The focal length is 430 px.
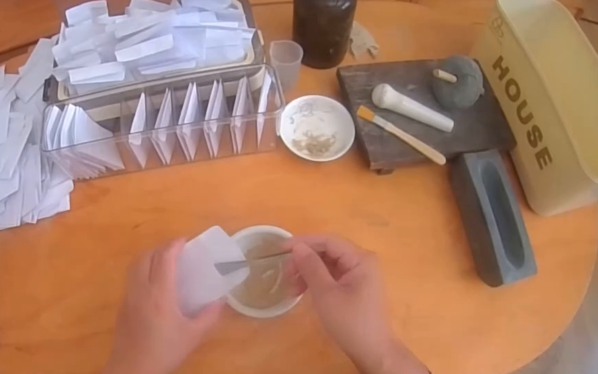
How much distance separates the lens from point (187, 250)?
1.254 ft

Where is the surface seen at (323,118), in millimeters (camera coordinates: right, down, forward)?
(34, -90, 559)

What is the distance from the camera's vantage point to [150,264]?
0.356 m

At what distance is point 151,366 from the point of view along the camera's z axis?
320 mm

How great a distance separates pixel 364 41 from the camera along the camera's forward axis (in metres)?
0.618

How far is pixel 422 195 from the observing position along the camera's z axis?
0.535 m

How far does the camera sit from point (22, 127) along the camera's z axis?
46.0 centimetres

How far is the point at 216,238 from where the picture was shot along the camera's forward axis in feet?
1.280

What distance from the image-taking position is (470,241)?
511 millimetres

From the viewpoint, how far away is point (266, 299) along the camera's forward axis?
1.476 ft

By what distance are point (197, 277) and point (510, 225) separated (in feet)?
1.223

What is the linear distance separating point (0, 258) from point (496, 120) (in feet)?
2.310

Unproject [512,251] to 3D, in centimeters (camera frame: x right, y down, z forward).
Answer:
(26.2, 6.9, 46.5)

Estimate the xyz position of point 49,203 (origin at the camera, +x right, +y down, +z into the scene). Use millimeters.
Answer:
(-316, 15, 476)

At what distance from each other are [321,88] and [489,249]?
12.27 inches
